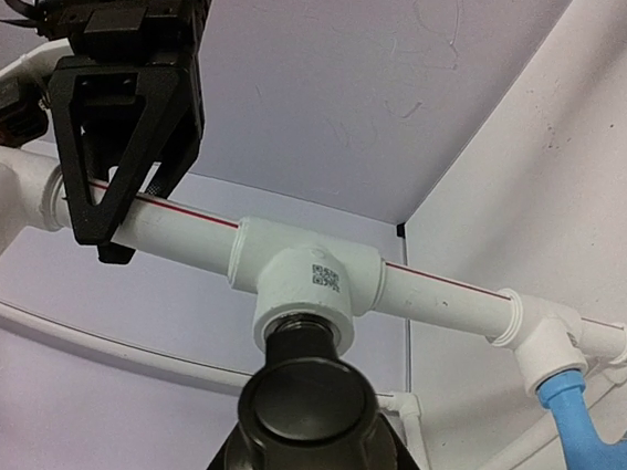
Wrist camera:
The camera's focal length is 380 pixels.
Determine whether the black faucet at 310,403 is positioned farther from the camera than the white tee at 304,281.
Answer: No
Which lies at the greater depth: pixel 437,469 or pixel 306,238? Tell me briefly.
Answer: Pixel 437,469 is farther.
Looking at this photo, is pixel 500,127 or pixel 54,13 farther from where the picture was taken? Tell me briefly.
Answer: Pixel 500,127 is the farther one.
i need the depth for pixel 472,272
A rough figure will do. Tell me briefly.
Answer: The camera is 520 mm from pixel 472,272.
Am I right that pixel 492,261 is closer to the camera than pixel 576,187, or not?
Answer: No
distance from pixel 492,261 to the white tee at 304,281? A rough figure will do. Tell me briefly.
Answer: It comes to 425 mm.
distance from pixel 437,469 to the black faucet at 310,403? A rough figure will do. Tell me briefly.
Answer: 530 mm
